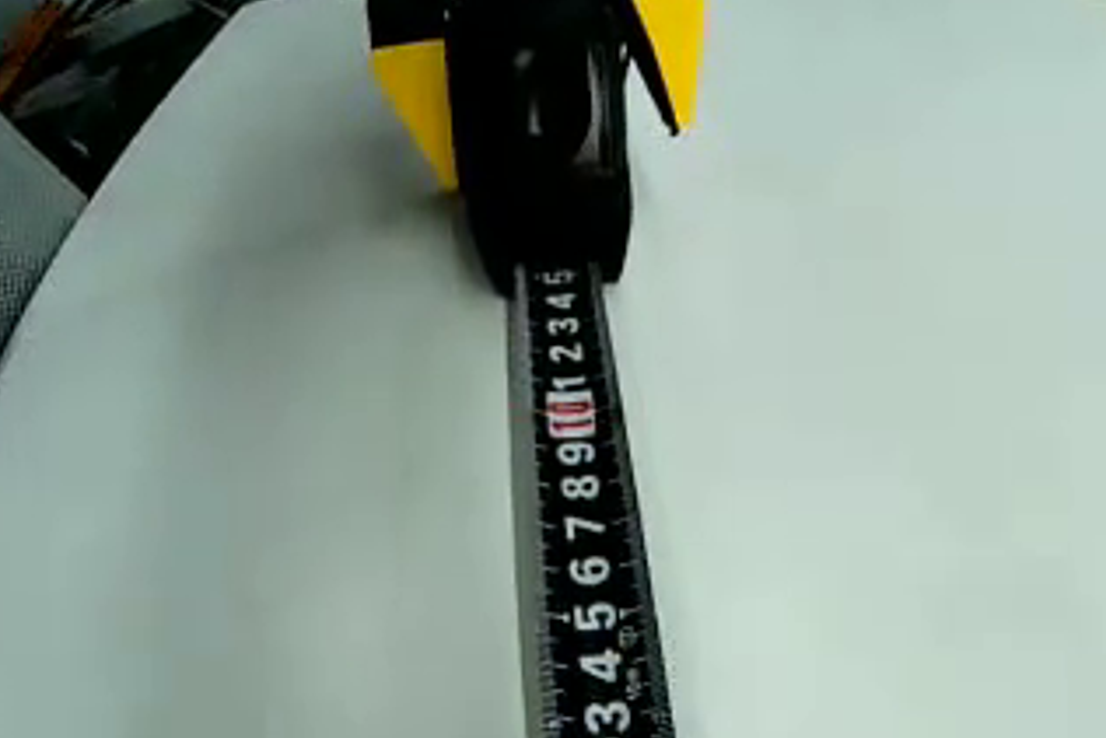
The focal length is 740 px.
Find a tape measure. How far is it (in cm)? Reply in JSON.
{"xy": [607, 711], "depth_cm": 12.9}
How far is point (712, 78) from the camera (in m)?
0.271
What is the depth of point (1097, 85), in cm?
28.9
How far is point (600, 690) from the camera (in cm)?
13.2
